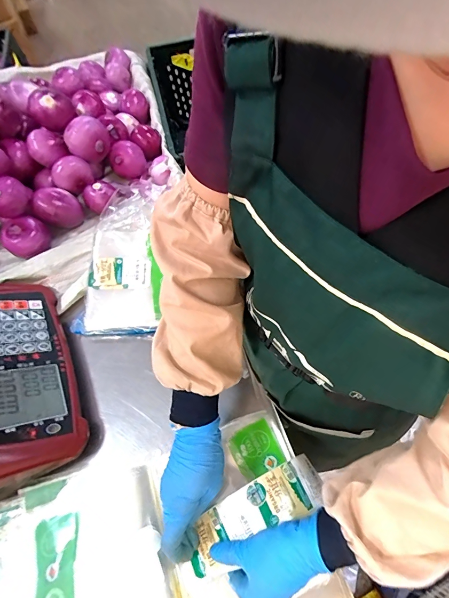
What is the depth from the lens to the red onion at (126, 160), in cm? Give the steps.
Opposite edges: (128, 140), (128, 180)
True size across the view ≈ 9.4 cm
Size in the image = 180 - 140 = 40 px
Focal length ≈ 320 px
Depth = focal length · true size / size in the image = 320 · 9.4 / 40 = 75.2 cm
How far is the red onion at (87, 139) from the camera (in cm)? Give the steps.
Opposite edges: (63, 139), (110, 139)
True size across the view ≈ 10.1 cm
Size in the image = 110 - 63 = 47 px
Depth = focal length · true size / size in the image = 320 · 10.1 / 47 = 68.8 cm
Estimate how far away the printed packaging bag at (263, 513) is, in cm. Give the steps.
Opposite edges: (190, 562), (316, 472)
True size across the view ≈ 19.9 cm
Size in the image = √((316 - 190)² + (562 - 472)²) = 155 px
Depth = focal length · true size / size in the image = 320 · 19.9 / 155 = 41.1 cm
